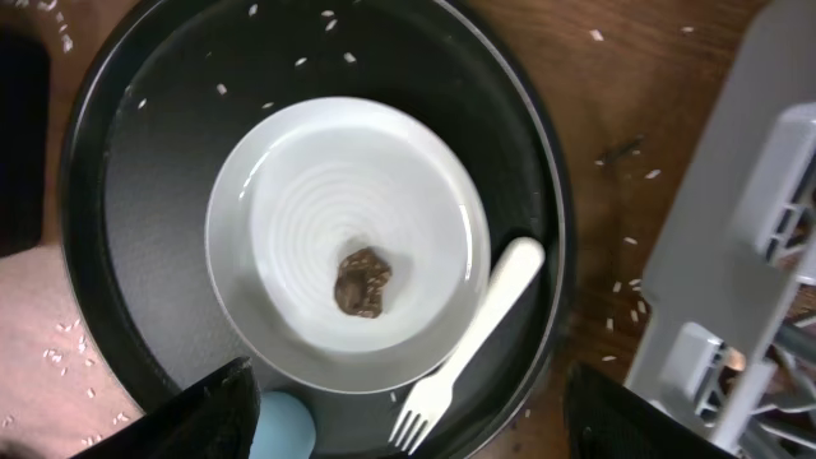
Let me know if the white fork located at (474, 324) or the round black tray located at (140, 166) is nearer to the fingertips.
white fork

Where does the brown food scrap located at (364, 281) sit, left or right, with respect to the gripper?
left

Work out how much the end effector should move sideways and vertically to point at the light blue cup located at (283, 427). In cm, please. Count left and down as positive.
[7.9, 15.7]

What's the left-right separation from the fingertips to the loose rice grains located at (52, 352) (cm)? Use signs: + is left.
30.5

Which way is the white plate located at (330, 203) from the gripper, left or right?
left

Does the TCP fall short of the loose rice grains located at (52, 352) after 8.2 cm along its heading?
Yep

